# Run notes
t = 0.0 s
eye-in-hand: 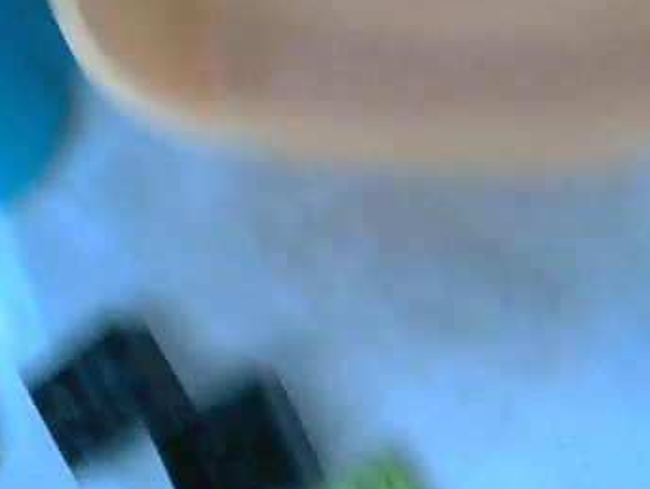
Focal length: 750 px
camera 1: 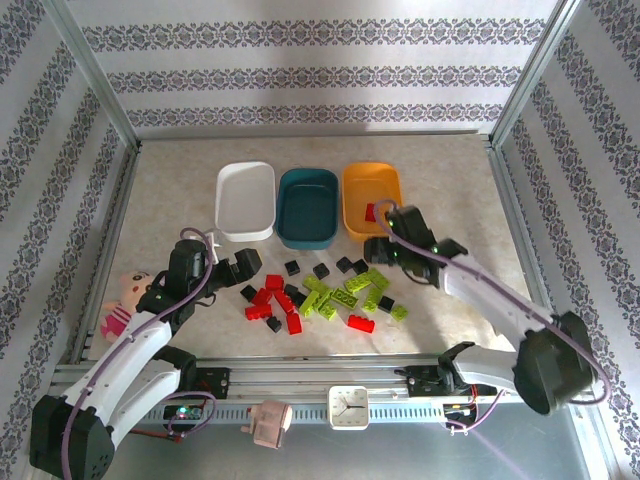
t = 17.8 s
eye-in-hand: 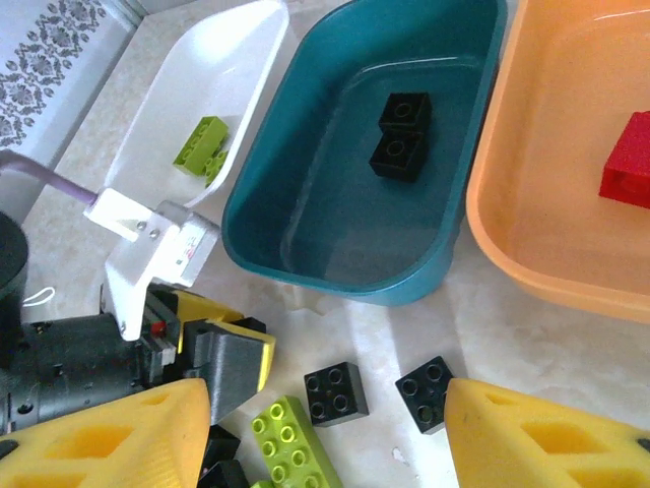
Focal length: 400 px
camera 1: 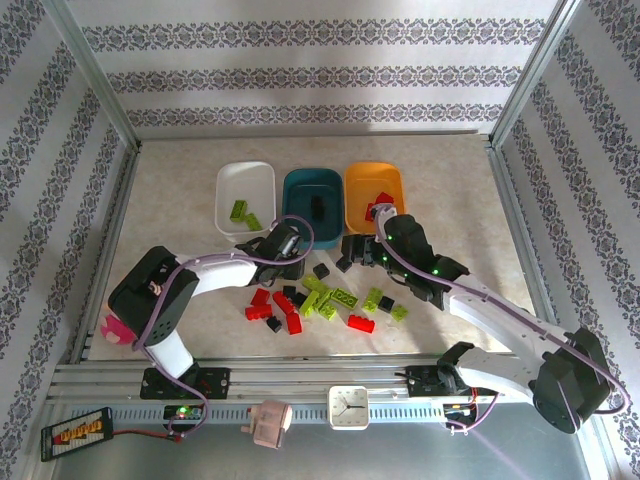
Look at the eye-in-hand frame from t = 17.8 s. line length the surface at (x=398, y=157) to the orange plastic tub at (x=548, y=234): 0.11 meters
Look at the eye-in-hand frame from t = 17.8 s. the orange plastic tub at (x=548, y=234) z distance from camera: 0.24 meters
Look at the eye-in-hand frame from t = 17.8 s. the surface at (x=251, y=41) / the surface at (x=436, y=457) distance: 0.43 meters
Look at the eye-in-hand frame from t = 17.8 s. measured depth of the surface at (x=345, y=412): 0.24 meters
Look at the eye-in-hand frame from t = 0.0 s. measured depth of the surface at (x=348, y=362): 0.20 meters
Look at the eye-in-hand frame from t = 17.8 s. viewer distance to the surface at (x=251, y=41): 0.44 meters
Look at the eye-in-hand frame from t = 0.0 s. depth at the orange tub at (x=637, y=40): 0.20 meters
